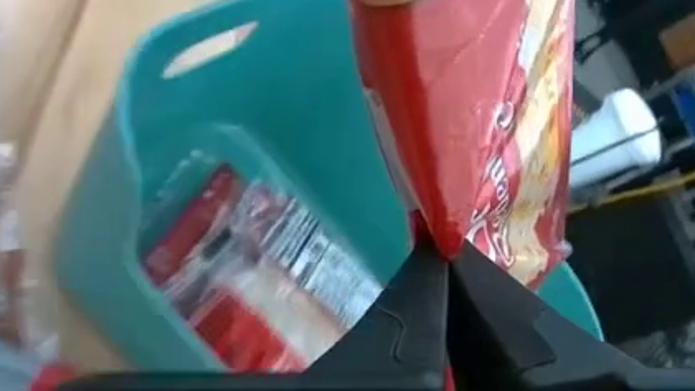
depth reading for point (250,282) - 10.1 inches
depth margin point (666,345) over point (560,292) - 82.2 inches
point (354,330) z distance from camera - 2.7 inches
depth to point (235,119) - 12.9 inches
